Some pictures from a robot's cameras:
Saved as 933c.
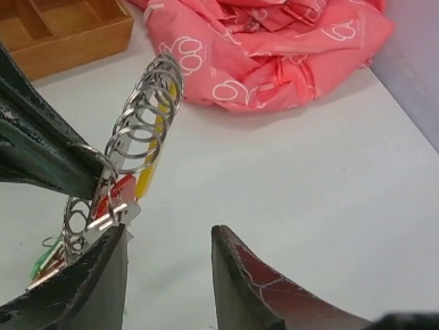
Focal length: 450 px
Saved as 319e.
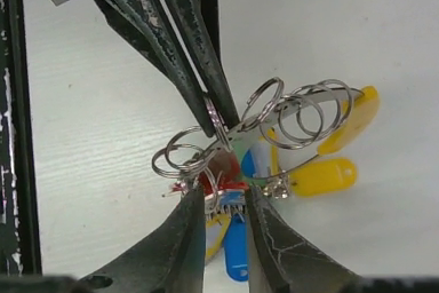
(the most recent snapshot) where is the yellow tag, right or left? right
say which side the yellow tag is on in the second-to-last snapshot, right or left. left
